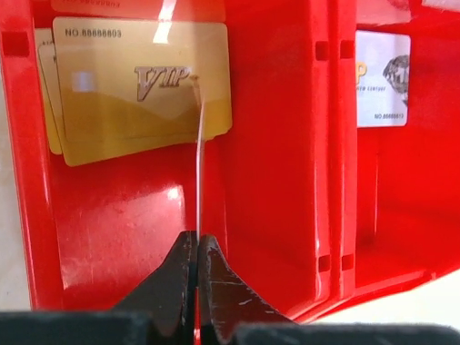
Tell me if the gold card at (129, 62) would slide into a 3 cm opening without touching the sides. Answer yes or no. No.
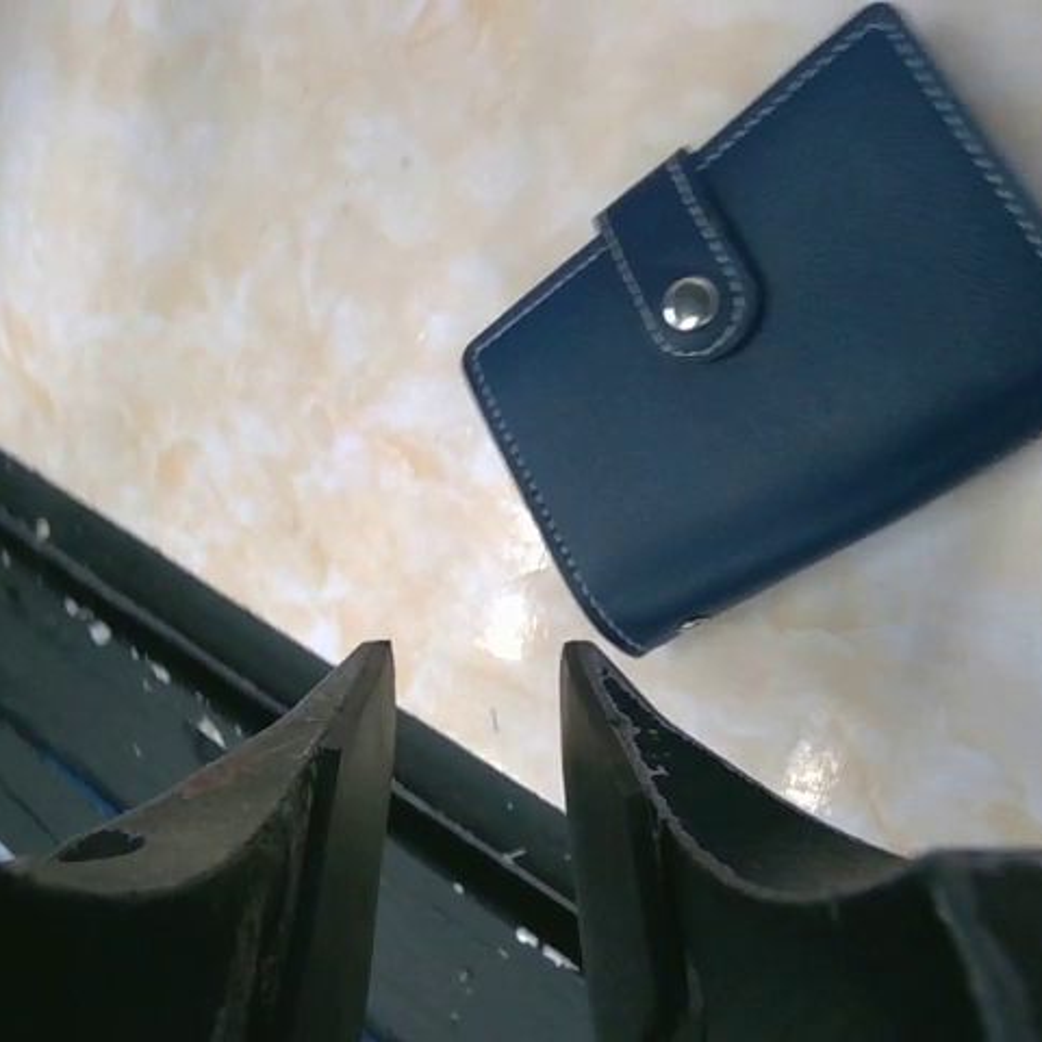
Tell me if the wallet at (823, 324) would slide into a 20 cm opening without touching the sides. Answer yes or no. Yes.
